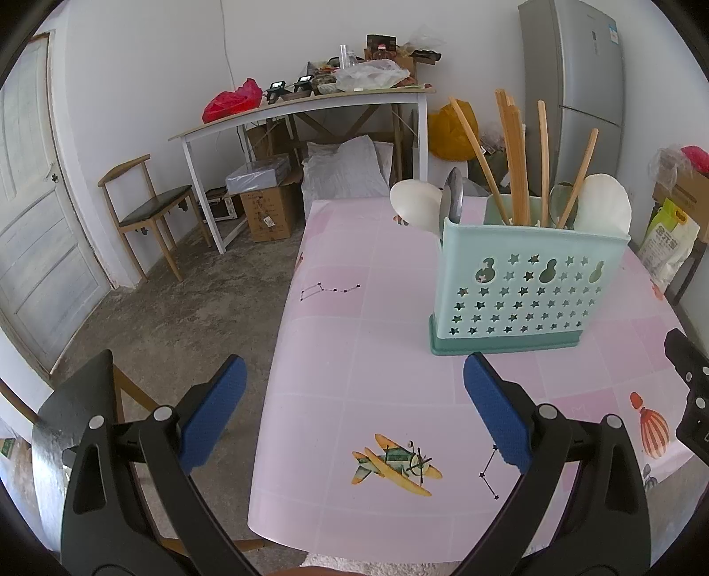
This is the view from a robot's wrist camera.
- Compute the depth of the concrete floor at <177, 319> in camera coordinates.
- about 102.8cm
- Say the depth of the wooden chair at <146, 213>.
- about 104.3cm
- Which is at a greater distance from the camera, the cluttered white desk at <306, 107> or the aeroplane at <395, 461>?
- the cluttered white desk
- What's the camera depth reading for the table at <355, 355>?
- about 26.8cm
